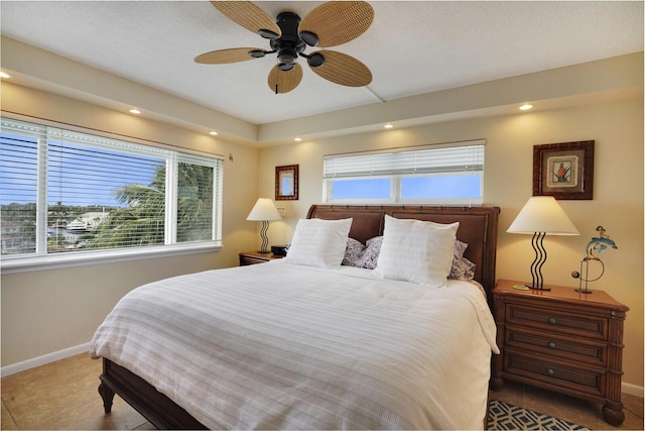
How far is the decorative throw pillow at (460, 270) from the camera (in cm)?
254.5
